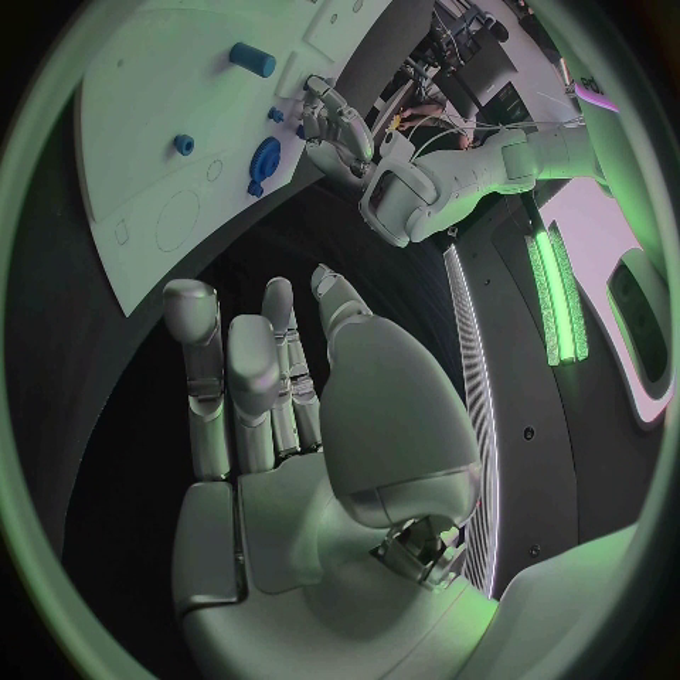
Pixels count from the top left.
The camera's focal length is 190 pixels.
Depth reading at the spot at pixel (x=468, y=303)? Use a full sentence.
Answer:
The distance from the camera to the spot at pixel (x=468, y=303) comes out to 1.72 m.
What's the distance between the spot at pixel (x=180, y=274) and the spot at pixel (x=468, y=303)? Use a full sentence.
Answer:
In the real scene, the spot at pixel (x=180, y=274) and the spot at pixel (x=468, y=303) are separated by 2.23 m, point to point.
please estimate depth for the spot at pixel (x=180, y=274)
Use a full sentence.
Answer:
The spot at pixel (x=180, y=274) appears at a camera distance of 0.22 m.
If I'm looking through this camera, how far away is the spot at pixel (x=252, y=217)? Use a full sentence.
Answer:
From where the picture was taken, the spot at pixel (x=252, y=217) is about 0.34 m away.
